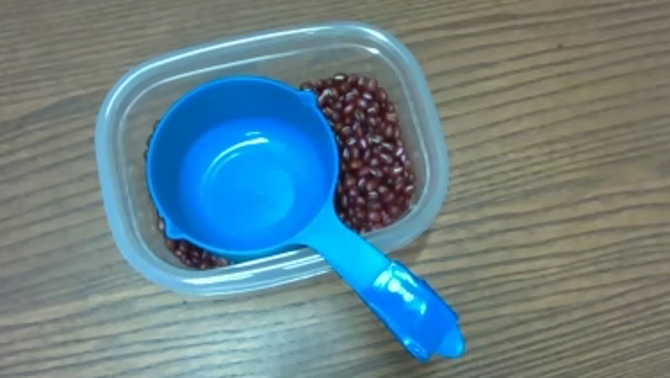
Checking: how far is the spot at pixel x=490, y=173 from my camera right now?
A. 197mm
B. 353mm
B.
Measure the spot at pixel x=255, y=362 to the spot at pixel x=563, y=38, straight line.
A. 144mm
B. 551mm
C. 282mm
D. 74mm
C.
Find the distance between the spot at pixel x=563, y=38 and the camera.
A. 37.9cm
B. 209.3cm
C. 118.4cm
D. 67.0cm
A.
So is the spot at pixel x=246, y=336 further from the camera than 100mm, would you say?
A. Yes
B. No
A.
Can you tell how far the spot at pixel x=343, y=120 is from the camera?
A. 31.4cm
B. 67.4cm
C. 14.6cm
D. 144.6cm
A.
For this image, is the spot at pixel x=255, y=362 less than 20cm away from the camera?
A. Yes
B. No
B.
